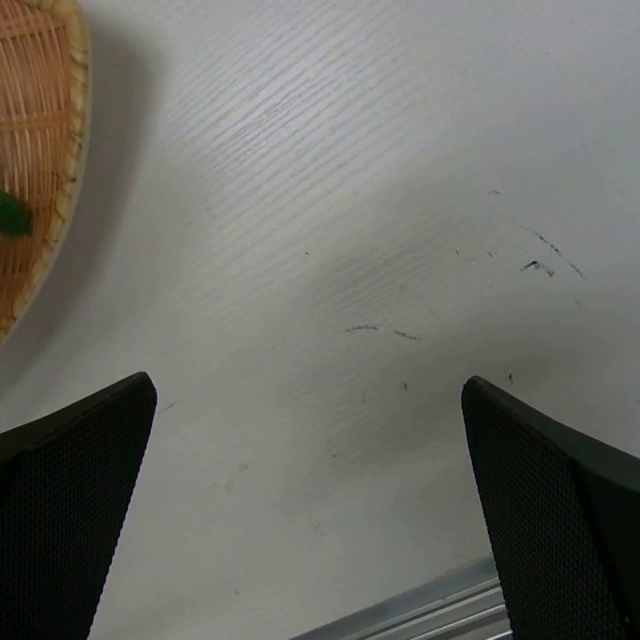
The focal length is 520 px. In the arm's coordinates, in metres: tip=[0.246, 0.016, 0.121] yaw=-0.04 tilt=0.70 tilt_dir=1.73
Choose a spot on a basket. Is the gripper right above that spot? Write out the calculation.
Basket: pixel (6, 60)
Where the gripper would land: (351, 316)
Offset right in the picture ≈ -0.159 m
Offset up in the picture ≈ 0.117 m
Picture right, in the arm's axes = (cos(yaw), sin(yaw)) = (cos(-0.04), sin(-0.04)) = (0.999, -0.040)
Picture up, in the arm's axes = (-sin(yaw), cos(yaw)) = (0.040, 0.999)
Move = offset right × picture right + offset up × picture up = -0.159 × (0.999, -0.040) + 0.117 × (0.040, 0.999) = (-0.154, 0.123) m
Goal = tip + move = (0.246, 0.016) + (-0.154, 0.123) = (0.092, 0.139) m
Length of the move = √((-0.154)² + 0.123²) = 0.197 m
Lined up (within 0.02 m)? 0.197 ≥ 0.02, so no
